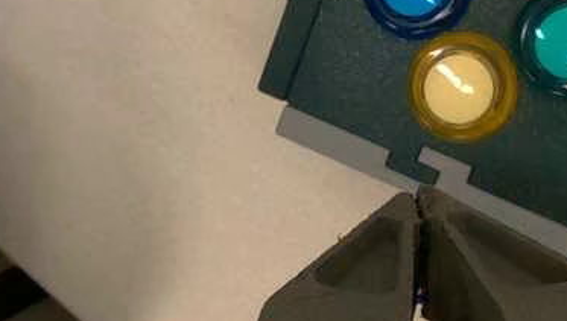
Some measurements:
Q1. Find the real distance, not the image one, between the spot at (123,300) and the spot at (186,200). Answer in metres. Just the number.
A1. 0.07

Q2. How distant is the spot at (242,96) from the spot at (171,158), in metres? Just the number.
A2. 0.05

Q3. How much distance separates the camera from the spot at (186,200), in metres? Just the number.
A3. 0.33

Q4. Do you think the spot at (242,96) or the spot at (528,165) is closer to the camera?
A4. spot at (528,165)

